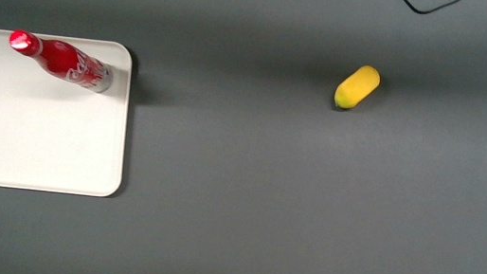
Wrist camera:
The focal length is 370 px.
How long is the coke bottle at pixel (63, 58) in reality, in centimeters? It's 17.2 centimeters long.
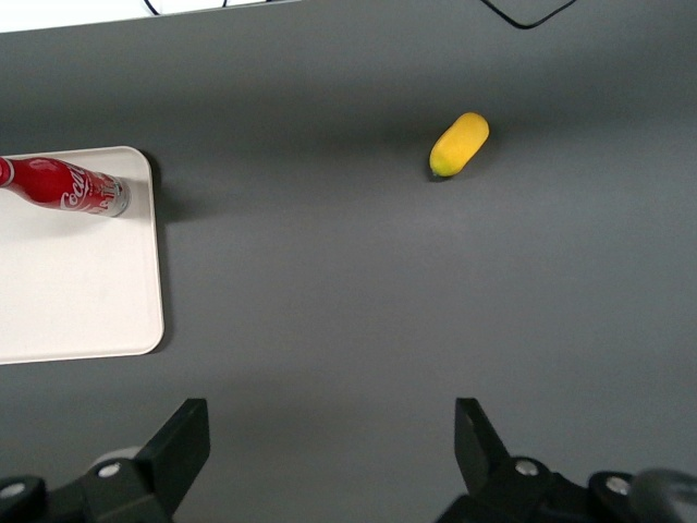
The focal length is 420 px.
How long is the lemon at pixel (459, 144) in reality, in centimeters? It's 8.7 centimeters long.
